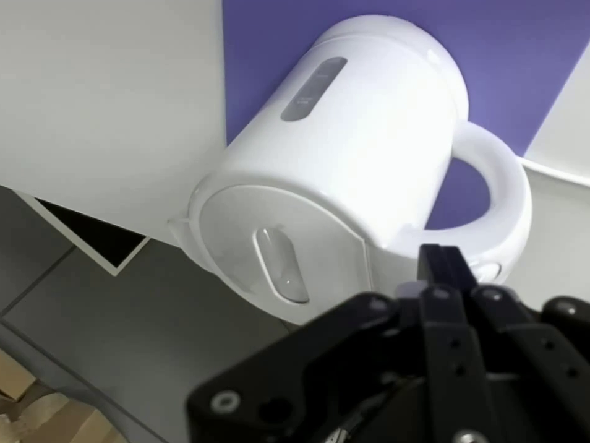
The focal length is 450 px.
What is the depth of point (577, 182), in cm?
35.0
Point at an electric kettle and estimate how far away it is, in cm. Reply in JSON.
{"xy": [357, 149], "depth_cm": 22.4}
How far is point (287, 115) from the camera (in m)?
0.233
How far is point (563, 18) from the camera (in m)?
0.285
